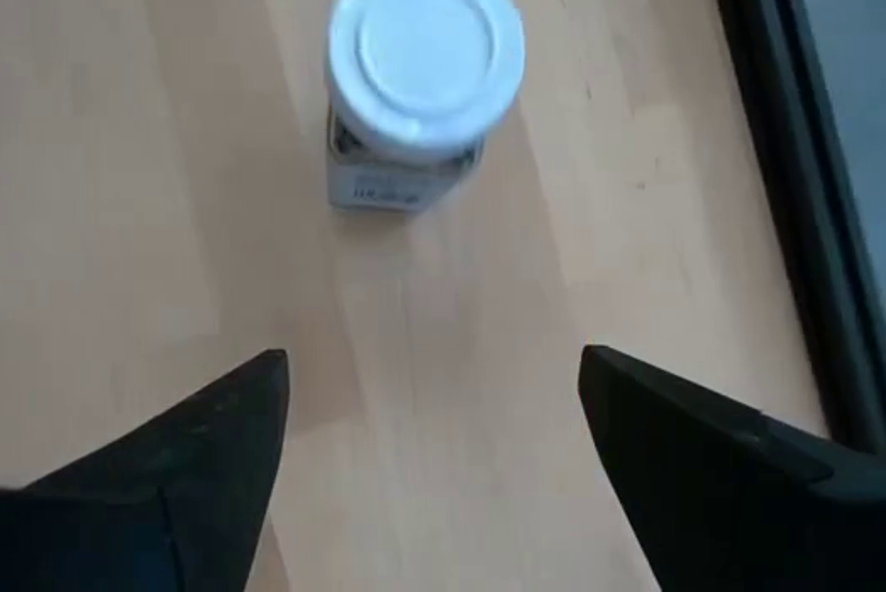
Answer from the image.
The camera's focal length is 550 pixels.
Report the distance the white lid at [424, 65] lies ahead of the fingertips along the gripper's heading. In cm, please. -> 2.9 centimetres
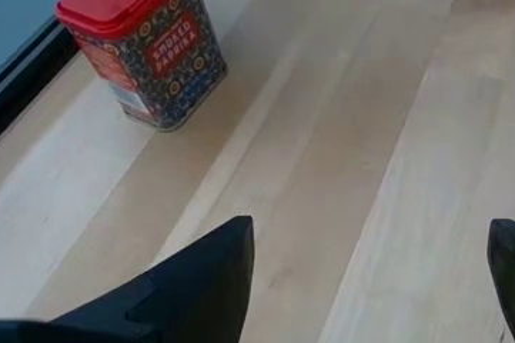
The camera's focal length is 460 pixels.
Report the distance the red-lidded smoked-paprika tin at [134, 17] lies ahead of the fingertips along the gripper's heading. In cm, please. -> 13.8 centimetres
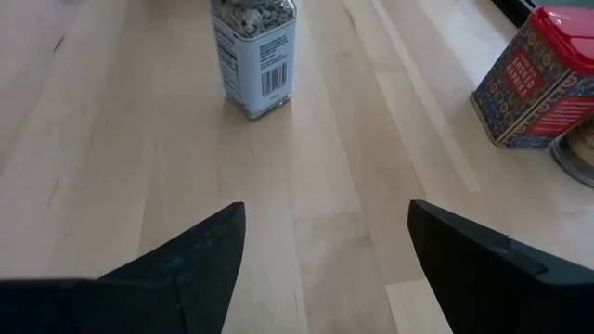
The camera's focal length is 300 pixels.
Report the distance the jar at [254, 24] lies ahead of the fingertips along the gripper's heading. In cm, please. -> 9.2 centimetres
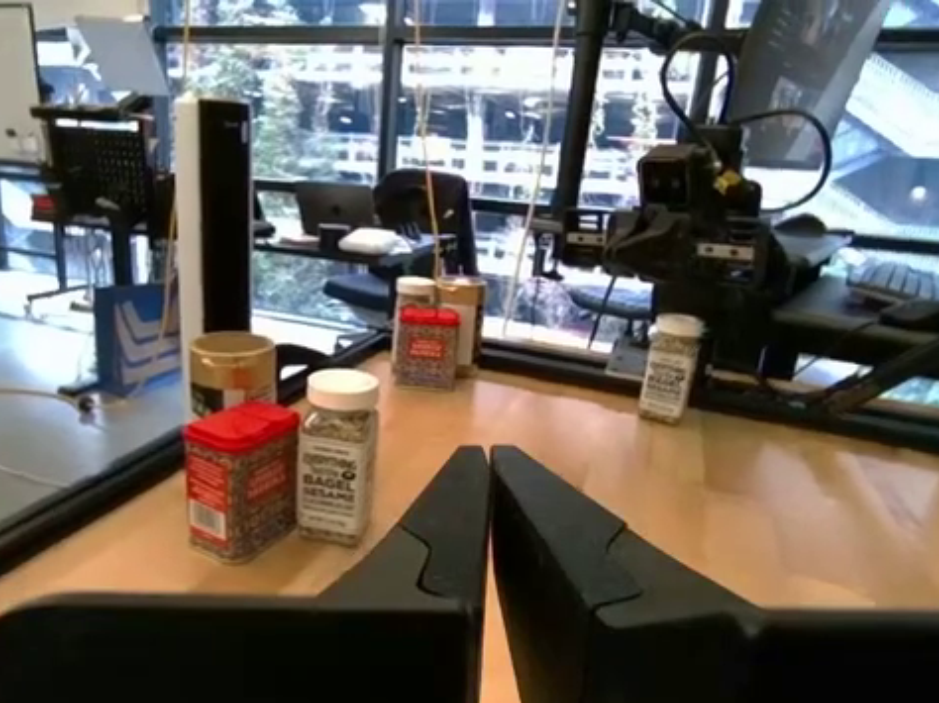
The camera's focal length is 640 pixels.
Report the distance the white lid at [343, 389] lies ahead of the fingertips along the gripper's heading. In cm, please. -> 26.5 centimetres
